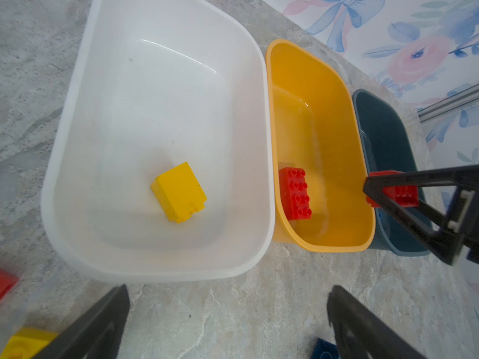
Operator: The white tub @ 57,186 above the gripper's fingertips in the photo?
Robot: yes
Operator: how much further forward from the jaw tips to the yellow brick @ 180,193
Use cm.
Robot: 9.6
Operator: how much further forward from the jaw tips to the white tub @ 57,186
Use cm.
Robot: 4.4
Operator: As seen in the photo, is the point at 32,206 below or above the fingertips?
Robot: above
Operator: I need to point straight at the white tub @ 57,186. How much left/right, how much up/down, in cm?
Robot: left 9.5, up 3.0
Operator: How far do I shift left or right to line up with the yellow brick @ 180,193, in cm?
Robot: left 4.0
